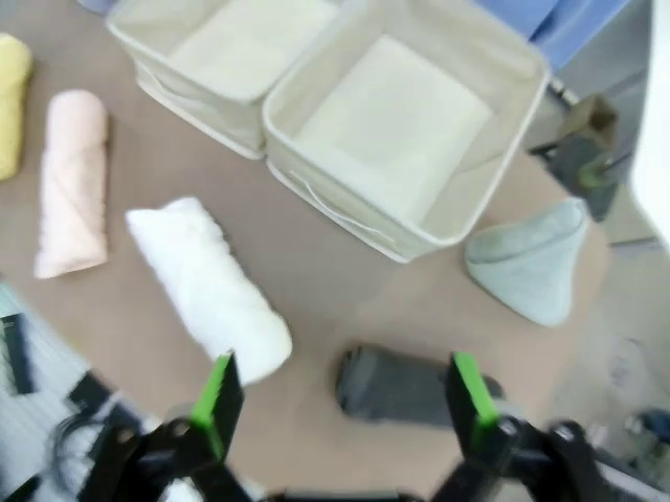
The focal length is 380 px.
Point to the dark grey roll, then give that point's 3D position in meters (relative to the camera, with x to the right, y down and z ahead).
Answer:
[402, 385], at (0.071, 0.134, 0.388)

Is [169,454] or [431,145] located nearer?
[169,454]

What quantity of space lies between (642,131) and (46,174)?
1.022 m

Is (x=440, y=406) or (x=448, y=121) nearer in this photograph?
(x=440, y=406)

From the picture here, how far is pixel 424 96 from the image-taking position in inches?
19.01

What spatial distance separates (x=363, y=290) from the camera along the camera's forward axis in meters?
0.460

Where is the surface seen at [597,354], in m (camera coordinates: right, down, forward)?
(1.263, 0.454, 1.500)

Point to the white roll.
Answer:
(209, 286)

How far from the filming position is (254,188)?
0.448 metres

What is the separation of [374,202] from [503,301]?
266mm

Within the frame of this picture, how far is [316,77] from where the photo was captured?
0.377 metres

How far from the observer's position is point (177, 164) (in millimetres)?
436

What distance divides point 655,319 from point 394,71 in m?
2.138

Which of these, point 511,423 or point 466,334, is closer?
point 511,423

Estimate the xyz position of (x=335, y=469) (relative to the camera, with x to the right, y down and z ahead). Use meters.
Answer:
(-0.001, 0.270, 0.442)

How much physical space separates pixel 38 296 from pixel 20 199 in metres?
0.143

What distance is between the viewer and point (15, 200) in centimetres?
39.9

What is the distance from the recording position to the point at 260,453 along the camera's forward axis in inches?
16.94

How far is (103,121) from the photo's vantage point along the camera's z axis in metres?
0.383
